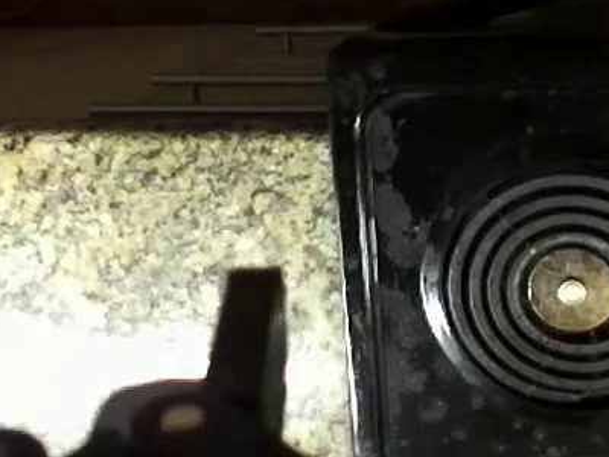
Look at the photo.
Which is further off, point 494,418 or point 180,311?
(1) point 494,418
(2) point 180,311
2
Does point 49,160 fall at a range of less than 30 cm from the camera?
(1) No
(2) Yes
1
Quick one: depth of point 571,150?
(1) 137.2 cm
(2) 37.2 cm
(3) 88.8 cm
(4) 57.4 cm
4
